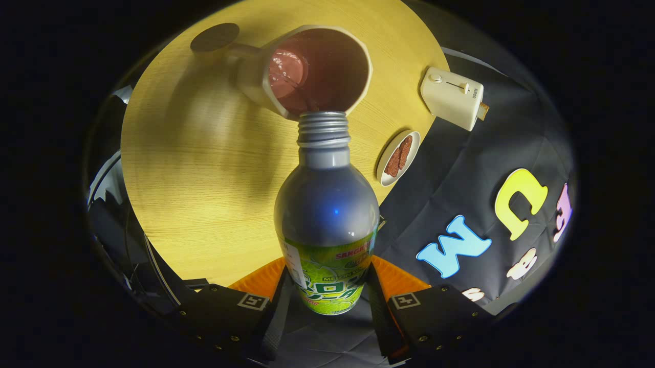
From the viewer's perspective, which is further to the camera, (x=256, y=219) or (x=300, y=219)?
(x=256, y=219)

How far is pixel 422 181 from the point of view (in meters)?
0.678

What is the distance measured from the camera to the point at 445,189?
618 mm

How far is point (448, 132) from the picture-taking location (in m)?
0.574

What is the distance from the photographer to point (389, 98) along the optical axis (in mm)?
298

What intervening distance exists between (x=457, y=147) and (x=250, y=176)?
0.778 m

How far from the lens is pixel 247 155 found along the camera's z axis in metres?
0.200

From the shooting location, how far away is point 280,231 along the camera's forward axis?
0.088 m

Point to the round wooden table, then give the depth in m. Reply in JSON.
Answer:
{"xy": [194, 168], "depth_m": 0.156}

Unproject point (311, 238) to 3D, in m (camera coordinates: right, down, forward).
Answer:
(-0.009, 0.027, 0.078)

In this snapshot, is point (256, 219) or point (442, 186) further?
point (442, 186)

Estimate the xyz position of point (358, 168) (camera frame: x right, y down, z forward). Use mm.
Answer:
(67, -61, 404)

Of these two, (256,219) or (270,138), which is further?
(256,219)

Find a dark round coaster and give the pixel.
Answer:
(215, 37)

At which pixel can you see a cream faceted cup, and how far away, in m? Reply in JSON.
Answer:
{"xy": [317, 69], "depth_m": 0.130}

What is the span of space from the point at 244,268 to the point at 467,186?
878 mm

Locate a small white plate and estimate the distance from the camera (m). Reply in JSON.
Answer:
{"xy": [398, 157], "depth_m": 0.451}

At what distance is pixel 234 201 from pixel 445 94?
532 mm

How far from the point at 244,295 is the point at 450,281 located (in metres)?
0.980

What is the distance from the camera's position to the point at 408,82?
28.9cm

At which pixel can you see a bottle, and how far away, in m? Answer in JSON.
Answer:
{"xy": [327, 204], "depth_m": 0.077}

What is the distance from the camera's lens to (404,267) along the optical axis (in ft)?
2.444

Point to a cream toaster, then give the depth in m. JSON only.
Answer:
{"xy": [453, 97], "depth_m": 0.266}
